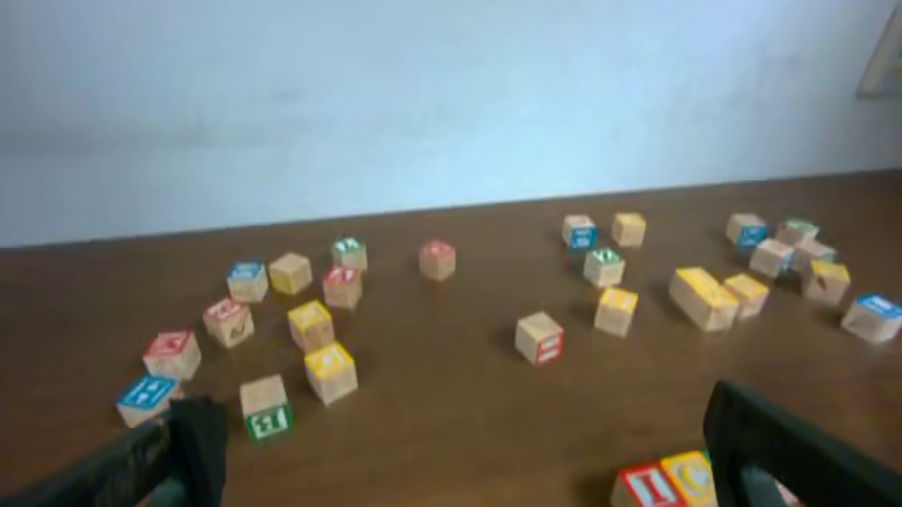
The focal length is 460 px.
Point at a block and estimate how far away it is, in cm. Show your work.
Pixel: (540, 333)
Edges: (520, 320), (557, 357)
Apparent size = sqrt((557 - 520)^2 + (357 - 320)^2) = 52 px
Physical size ≈ 4.7 cm
Distance from the camera = focal length * physical size / apparent size = 460 * 4.7 / 52 = 41.6 cm
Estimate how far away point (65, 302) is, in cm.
47.8
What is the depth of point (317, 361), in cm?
36.6
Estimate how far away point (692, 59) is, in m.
0.650
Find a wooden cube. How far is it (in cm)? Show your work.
Pixel: (289, 269)
Edges: (290, 252), (290, 295)
Apparent size = 295 - 252 = 43 px
Physical size ≈ 4.6 cm
Distance from the camera = focal length * physical size / apparent size = 460 * 4.6 / 43 = 49.2 cm
